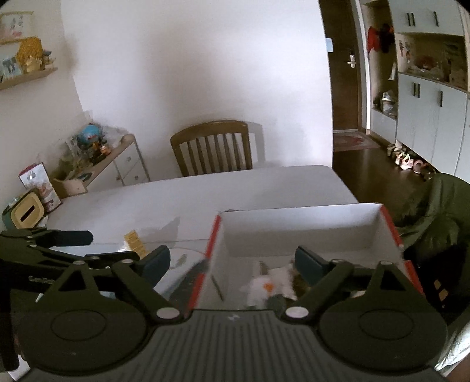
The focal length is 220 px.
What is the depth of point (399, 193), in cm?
148.0
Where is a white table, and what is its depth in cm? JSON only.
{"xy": [206, 194], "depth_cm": 60.0}
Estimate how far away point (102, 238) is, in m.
0.517
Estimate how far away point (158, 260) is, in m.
0.108
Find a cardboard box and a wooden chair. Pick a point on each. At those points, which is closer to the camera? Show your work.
Cardboard box: pixel (294, 232), depth ≈ 34.7 cm
Wooden chair: pixel (211, 150), depth ≈ 125.3 cm
Depths: 34.7 < 125.3
Closer to the camera: cardboard box
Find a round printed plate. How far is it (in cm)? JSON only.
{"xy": [182, 259], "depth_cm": 41.9}
